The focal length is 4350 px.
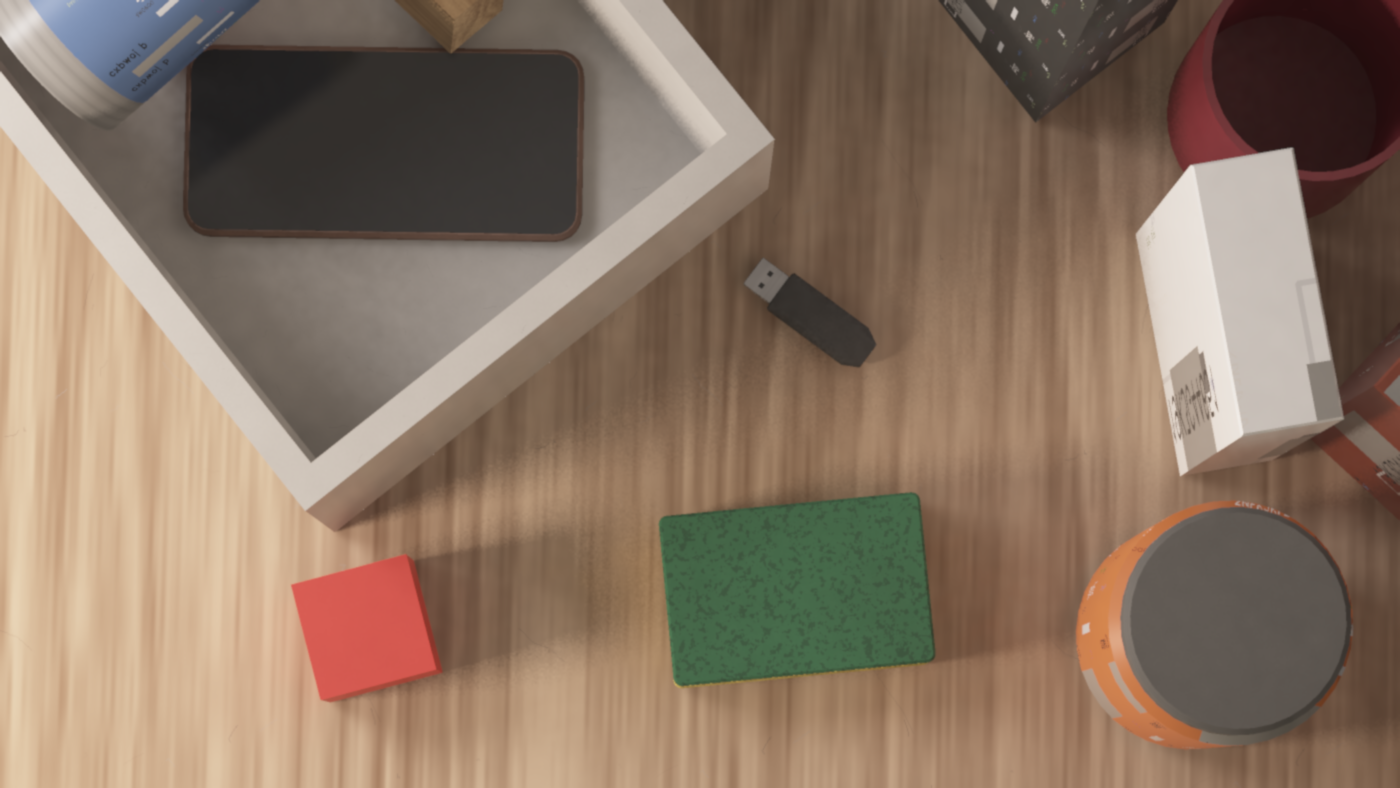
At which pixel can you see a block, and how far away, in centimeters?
(366,628), 152.1 centimeters

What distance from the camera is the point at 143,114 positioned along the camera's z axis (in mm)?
1576

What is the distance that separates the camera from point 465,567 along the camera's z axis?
1.565m

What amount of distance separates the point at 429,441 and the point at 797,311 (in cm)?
14.3

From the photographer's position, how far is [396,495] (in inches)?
61.69

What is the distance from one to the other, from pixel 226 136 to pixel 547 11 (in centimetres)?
12.5

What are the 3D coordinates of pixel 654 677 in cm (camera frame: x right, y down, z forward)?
(-1.6, 10.2, 156.1)

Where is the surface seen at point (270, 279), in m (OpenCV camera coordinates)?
(-0.155, -0.041, 1.571)

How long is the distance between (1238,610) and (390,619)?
0.302 m

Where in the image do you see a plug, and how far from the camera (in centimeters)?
(812, 314), 156.4 centimeters

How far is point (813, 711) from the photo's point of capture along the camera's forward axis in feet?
5.118

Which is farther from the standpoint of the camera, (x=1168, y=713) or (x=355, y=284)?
(x=355, y=284)

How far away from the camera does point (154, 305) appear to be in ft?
4.765

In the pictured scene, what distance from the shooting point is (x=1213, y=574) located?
1.418 metres

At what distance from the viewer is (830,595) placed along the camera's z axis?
152.8 centimetres

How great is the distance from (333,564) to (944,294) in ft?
0.791

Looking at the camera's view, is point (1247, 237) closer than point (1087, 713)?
Yes

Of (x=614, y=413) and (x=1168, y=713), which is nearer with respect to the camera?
(x=1168, y=713)

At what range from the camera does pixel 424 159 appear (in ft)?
5.140
